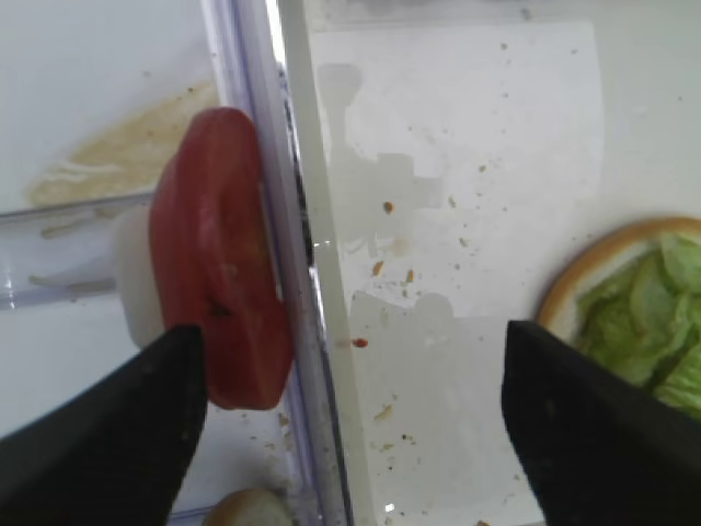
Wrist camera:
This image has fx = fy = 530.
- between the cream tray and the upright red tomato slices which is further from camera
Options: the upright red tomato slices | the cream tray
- the cream tray
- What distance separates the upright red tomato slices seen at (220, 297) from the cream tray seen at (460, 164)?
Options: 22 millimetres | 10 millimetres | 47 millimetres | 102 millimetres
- 102 millimetres
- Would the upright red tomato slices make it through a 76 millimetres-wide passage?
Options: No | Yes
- Yes
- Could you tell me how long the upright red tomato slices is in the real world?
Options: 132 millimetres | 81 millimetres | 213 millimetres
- 81 millimetres
